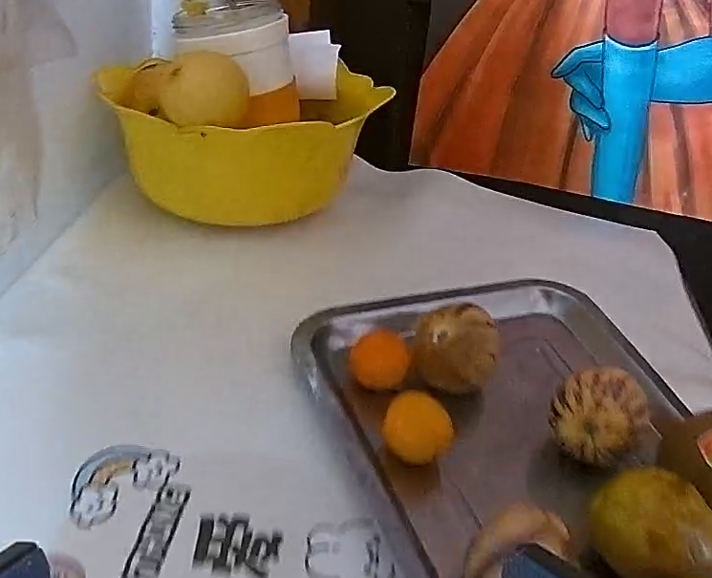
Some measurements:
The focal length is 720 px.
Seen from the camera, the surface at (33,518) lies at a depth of 27 centimeters.
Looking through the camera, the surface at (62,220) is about 48 centimeters away.
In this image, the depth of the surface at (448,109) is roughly 85 centimeters.
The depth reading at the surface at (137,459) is 31 centimeters.
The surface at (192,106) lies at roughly 42 centimeters from the camera.
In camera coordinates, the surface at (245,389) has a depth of 37 centimeters.
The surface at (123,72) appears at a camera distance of 51 centimeters.
